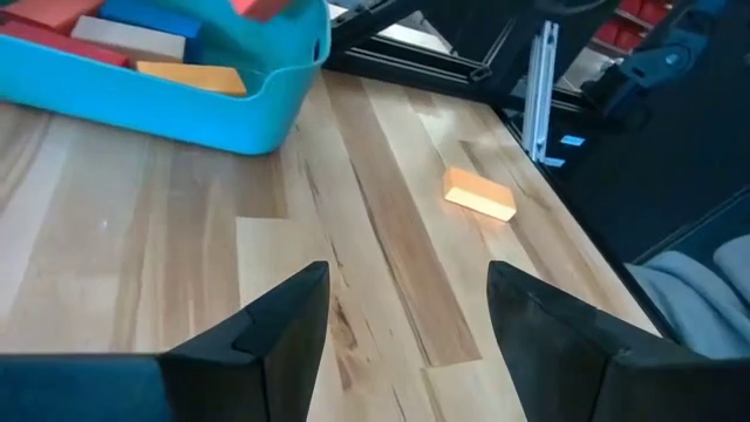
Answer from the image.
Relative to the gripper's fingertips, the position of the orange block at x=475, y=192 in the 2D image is higher.
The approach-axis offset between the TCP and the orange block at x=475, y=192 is 202 millimeters.
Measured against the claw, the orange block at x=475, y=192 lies right.
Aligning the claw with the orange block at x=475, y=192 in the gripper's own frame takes 69 millimeters right and 34 millimeters down.
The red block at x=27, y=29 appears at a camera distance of 215 millimeters.
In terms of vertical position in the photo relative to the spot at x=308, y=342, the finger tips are further up.
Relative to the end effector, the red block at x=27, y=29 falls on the left.
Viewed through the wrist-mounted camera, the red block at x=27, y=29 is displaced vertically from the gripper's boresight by 81 millimeters up.
